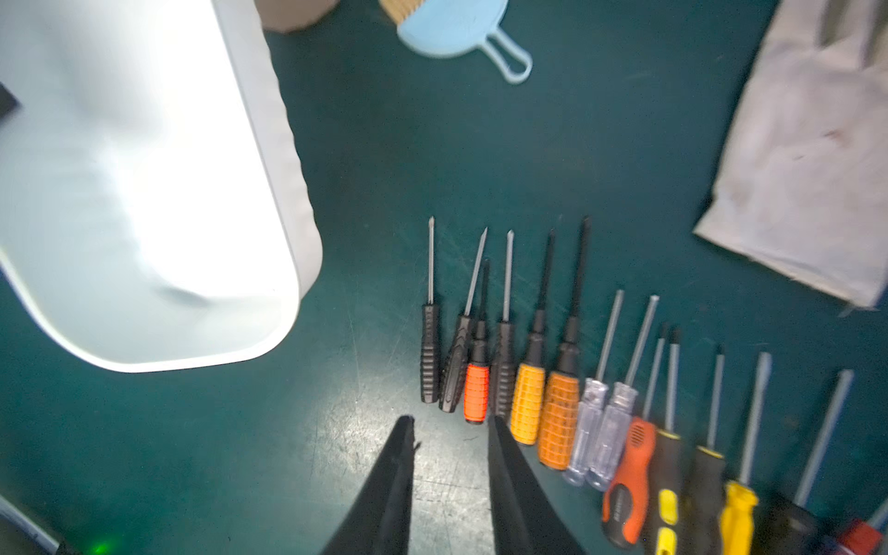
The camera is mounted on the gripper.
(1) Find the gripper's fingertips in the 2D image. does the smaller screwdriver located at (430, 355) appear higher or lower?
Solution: higher
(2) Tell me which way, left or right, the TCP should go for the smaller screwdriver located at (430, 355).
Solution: left
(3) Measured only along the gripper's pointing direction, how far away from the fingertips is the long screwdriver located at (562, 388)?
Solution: approximately 11 cm
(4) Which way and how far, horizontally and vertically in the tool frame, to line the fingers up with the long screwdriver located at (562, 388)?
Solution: right 9 cm, down 9 cm
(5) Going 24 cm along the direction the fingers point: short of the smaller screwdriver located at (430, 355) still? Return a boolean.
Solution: false
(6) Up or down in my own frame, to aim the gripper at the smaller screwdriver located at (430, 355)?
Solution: down
